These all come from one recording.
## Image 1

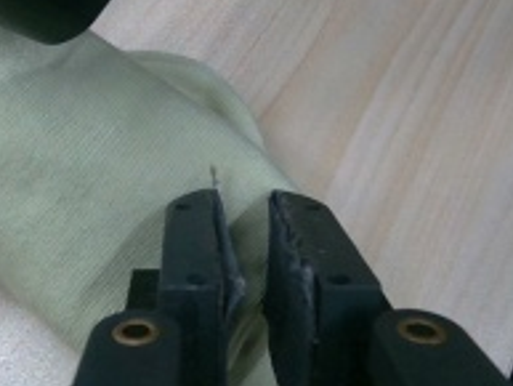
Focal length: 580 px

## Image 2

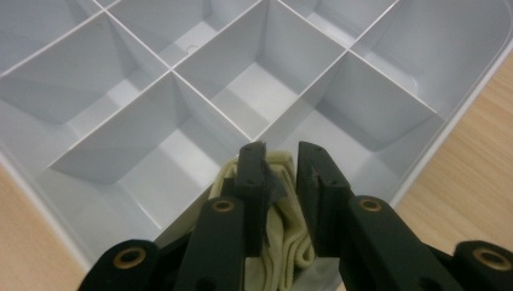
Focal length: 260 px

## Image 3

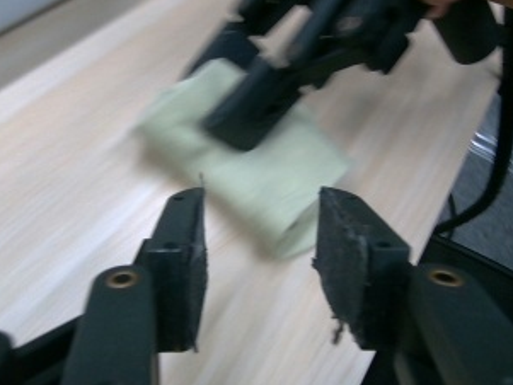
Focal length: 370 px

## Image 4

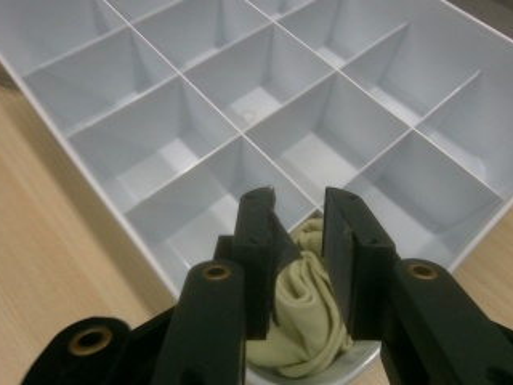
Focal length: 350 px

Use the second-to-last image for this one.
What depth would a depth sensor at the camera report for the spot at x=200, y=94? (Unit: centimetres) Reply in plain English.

It's roughly 15.6 centimetres from the lens.

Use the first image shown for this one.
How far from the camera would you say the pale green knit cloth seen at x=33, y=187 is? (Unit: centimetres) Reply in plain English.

10.2 centimetres or so.

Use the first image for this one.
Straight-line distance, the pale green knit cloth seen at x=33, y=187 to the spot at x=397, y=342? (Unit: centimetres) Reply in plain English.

About 7.0 centimetres apart.

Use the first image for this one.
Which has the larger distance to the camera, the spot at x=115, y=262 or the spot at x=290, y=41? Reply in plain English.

The more distant is the spot at x=290, y=41.

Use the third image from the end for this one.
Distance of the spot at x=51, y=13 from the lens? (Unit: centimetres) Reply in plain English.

I'd say 19.2 centimetres.

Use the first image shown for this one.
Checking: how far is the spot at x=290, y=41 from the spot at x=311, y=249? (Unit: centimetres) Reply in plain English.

Close to 8.6 centimetres.

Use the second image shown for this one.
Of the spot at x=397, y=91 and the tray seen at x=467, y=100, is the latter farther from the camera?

No.

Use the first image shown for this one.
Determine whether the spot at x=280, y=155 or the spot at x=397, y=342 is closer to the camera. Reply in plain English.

It's the spot at x=397, y=342.

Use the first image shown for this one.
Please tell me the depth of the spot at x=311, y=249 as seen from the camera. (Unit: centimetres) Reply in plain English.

7.9 centimetres from the camera.

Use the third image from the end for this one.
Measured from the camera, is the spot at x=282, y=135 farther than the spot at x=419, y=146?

Yes.

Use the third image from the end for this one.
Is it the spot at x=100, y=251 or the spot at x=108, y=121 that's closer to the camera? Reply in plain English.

The spot at x=100, y=251, by the look of it.

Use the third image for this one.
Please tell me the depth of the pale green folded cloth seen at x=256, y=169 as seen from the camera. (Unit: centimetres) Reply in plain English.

It's about 15.8 centimetres away.

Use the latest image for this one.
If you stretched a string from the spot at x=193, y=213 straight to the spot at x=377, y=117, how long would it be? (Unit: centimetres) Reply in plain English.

The distance is about 13.5 centimetres.

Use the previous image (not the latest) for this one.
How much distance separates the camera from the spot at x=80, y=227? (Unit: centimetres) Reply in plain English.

14.4 centimetres.

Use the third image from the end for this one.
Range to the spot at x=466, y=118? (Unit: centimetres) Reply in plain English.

Roughly 20.4 centimetres from the viewpoint.

